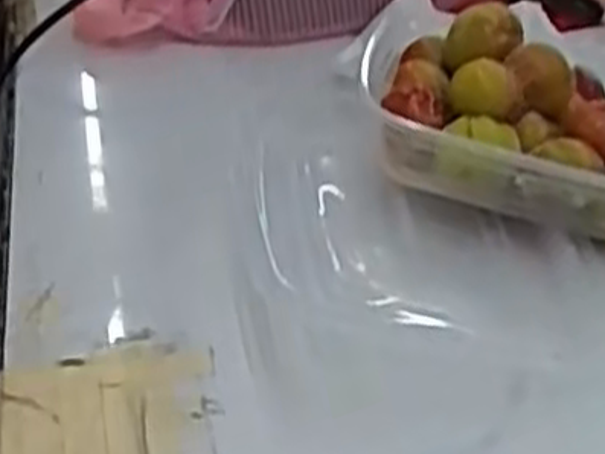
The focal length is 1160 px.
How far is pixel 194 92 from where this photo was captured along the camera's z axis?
2.368ft

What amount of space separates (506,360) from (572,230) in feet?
0.32

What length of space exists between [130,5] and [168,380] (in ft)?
1.12

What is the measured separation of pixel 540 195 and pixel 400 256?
70 millimetres

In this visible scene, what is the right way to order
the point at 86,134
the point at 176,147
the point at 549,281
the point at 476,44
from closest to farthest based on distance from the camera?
the point at 549,281 < the point at 476,44 < the point at 86,134 < the point at 176,147

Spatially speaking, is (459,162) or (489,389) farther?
(459,162)

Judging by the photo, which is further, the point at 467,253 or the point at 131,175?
the point at 131,175

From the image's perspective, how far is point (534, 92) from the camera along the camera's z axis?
0.51 meters

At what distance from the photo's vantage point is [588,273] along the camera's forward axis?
0.47 metres

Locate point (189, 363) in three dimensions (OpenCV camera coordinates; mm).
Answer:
(-41, 50, 424)

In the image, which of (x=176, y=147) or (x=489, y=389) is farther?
(x=176, y=147)

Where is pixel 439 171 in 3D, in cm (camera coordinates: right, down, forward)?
(5.9, -2.4, 49.6)

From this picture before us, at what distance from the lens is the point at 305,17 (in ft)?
2.28

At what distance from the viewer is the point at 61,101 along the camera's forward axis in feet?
2.14

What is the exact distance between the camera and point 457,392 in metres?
0.41

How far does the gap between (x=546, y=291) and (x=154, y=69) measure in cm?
33.7

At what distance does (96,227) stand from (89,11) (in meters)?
0.19

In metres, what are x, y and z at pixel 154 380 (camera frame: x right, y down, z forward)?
(-0.053, 0.055, 0.415)

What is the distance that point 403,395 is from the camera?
1.339 feet

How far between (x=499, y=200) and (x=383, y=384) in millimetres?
121

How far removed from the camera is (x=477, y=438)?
0.40 m

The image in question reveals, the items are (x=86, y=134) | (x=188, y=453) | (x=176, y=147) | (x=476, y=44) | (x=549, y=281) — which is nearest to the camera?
(x=188, y=453)

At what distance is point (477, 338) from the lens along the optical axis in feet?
1.40
